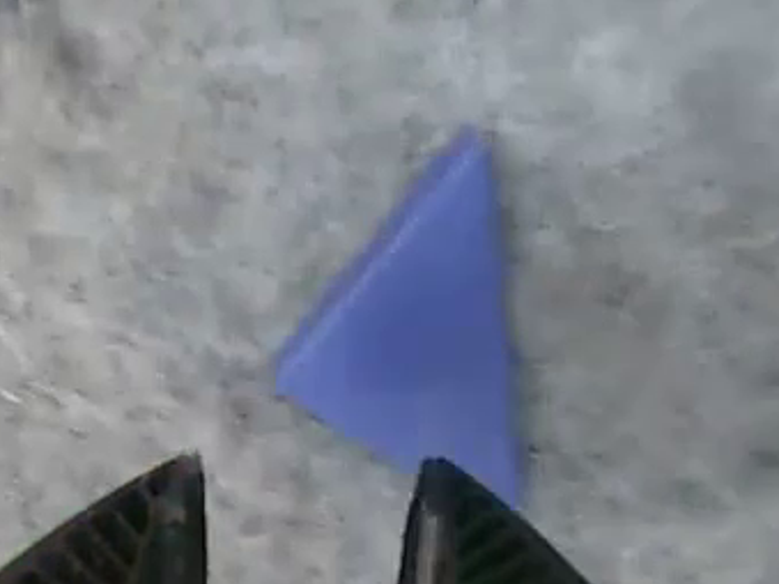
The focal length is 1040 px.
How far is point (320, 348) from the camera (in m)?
0.145
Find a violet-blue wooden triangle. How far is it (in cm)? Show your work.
Pixel: (421, 339)
Edges: (297, 331), (508, 316)
Span in pixels = √((508 − 297)² + (331 − 316)²) = 212 px
Actual span ≈ 2.9 cm
Distance = focal length × actual span / span in pixels = 1040 × 2.9 / 212 = 14.2 cm
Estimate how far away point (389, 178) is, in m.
0.140
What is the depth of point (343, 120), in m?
0.137
